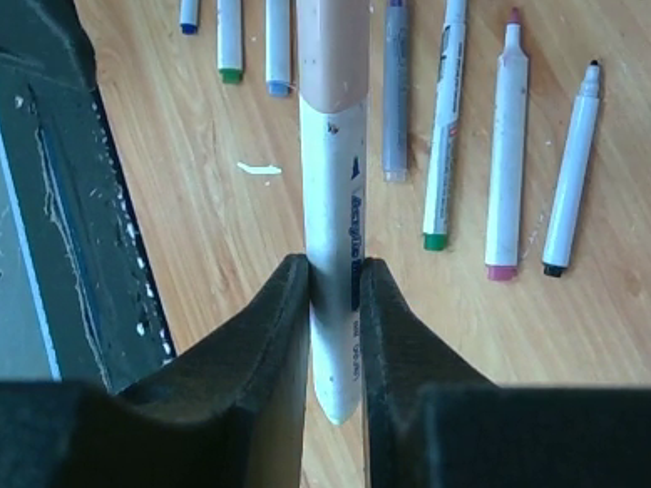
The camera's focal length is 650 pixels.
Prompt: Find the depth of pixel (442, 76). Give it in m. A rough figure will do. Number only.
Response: 0.28

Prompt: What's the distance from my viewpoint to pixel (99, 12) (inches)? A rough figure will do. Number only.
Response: 18

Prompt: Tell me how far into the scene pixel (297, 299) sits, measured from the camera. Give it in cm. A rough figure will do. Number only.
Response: 12

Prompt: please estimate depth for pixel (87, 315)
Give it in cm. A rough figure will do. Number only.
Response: 46

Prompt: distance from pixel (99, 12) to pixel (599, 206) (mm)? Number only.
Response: 369

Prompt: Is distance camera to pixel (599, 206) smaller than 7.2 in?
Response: No

